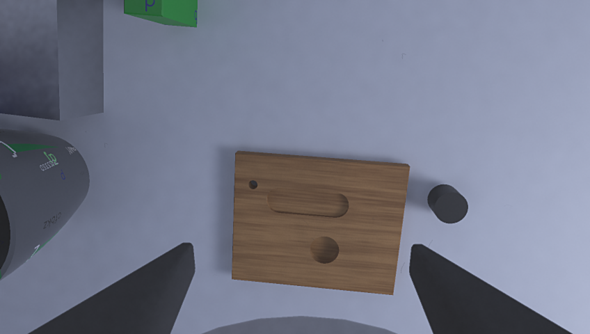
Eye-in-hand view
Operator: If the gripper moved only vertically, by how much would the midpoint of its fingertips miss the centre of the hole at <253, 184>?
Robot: 5.4cm
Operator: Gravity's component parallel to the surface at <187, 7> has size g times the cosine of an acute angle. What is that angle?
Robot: 0 degrees
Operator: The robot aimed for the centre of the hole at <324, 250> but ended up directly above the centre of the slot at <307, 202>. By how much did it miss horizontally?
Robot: 4.0cm
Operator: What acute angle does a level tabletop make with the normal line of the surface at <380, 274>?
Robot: 90 degrees
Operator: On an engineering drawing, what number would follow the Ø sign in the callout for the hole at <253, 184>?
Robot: 0.7cm
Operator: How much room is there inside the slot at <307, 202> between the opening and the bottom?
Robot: 0.4cm
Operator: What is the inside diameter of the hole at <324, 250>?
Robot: 2.3cm
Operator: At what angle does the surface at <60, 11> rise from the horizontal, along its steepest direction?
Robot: 90 degrees
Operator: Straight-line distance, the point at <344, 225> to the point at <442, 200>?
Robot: 7.3cm
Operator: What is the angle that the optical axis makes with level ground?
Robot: 76 degrees
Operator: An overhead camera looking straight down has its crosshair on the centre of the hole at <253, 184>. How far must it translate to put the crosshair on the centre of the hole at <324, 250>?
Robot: 7.4cm
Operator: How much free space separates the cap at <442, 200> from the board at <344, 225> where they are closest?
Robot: 1.8cm
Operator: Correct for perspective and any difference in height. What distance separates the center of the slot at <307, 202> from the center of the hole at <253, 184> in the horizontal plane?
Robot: 4.3cm
